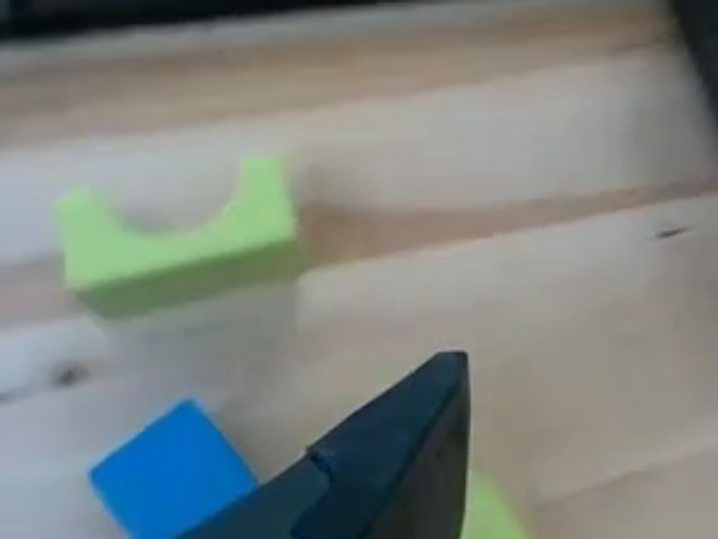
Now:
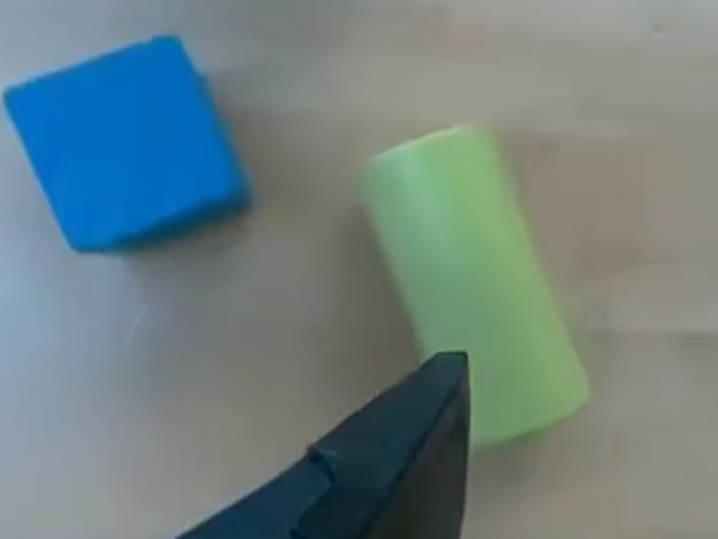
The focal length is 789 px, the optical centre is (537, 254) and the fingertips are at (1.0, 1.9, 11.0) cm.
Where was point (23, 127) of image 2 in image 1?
[107, 492]
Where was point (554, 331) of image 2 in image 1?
[502, 514]
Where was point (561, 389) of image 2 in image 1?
out of view
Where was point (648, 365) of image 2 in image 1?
[579, 520]
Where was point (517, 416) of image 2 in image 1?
out of view
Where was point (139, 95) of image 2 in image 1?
[177, 447]
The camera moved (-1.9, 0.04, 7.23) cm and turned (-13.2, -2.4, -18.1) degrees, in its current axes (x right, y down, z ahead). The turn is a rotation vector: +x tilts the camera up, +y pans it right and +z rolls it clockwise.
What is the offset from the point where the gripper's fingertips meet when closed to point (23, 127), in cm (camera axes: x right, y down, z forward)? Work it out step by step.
In image 1: (107, 492)
Lens distortion: small
Corrected for the turn = (107, 492) rotated by (13.2, 2.4, 18.1) degrees = (135, 171)
Parallax in x = 135 - 23 = 112 px
Pixels from centre = 135 - 537 = -402 px
Depth = (focal length * move right - pixels from centre * move ahead) / parallax = (789 * (-1.9) - (-402) * 7.23) / 112 = (-1499.1 - (-2906.46)) / 112 = 1407.36 / 112 = 12.6 cm
Right of the camera = (x - centre x) * depth / focal length = (23 - 537) * 12.6 / 789 = -8.2 cm
Down from the camera = (y - centre y) * depth / focal length = (127 - 254) * 12.6 / 789 = -2.0 cm
Offset = (right, down, depth) - fingertips = (-8.2, -2.0, 12.6) - (1.0, 1.9, 11.0) = (-9.2, -3.9, 1.6) cm
Between the fingers? no
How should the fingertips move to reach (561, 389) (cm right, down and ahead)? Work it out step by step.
In image 1: out of view, so can't triangulate
Depth: about 15.6 cm
Right of the camera = (x - centre x) * depth / focal length = (561 - 537) * 15.6 / 789 = 0.5 cm
Down from the camera = (y - centre y) * depth / focal length = (389 - 254) * 15.6 / 789 = 2.7 cm
Offset = (right, down, depth) - fingertips = (0.5, 2.7, 15.6) - (1.0, 1.9, 11.0) = (-0.5, 0.8, 4.6) cm
Between the fingers? no
